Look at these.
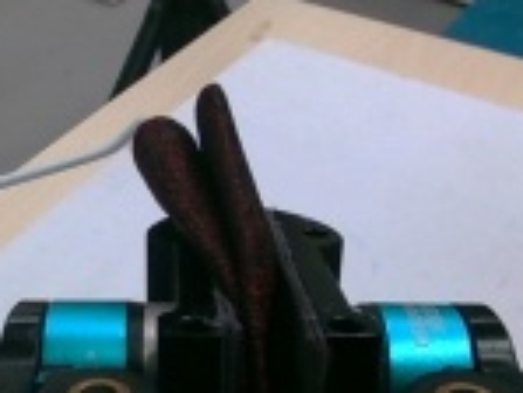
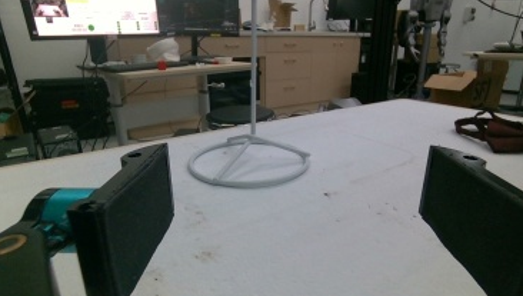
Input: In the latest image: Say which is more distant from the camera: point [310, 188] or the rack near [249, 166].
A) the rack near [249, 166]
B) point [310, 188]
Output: A
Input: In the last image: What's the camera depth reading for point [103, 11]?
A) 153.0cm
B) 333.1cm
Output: A
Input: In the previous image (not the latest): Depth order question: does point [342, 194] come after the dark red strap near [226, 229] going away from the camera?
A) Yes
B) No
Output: A
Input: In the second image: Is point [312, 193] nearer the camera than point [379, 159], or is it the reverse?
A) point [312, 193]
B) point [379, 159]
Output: A
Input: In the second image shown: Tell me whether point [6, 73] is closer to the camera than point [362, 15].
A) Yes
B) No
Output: A
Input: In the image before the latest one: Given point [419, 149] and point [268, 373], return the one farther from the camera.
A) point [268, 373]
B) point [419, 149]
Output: B
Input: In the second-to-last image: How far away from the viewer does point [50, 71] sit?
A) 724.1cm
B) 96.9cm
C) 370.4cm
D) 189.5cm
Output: D
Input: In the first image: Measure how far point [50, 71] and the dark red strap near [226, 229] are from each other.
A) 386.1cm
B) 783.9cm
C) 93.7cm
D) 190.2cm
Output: D
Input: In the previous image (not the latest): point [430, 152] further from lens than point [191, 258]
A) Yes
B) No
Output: A
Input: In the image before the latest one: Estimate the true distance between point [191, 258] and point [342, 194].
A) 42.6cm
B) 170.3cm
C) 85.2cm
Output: A
